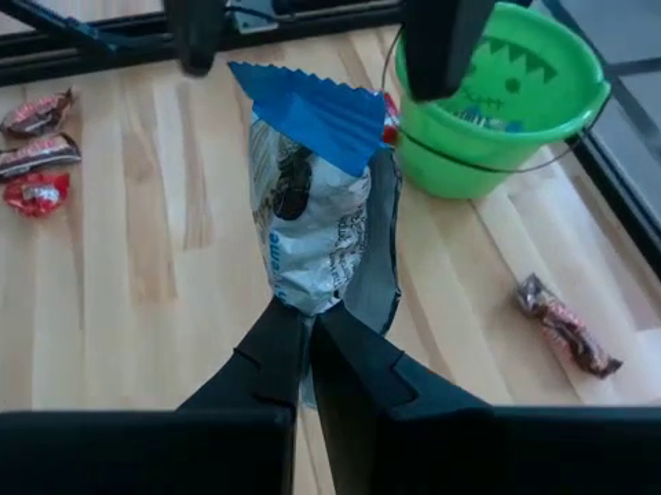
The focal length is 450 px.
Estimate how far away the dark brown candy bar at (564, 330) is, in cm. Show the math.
Real size ~ 3.3 cm
Edge pixels: (552, 343), (578, 317)
Size in the image = sqrt((578 - 552)**2 + (343 - 317)**2) = 37 px
Depth = focal length * real size / size in the image = 450 * 3.3 / 37 = 40.1 cm
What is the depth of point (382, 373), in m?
0.069
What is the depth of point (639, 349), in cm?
38.9
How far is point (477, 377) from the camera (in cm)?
38.1
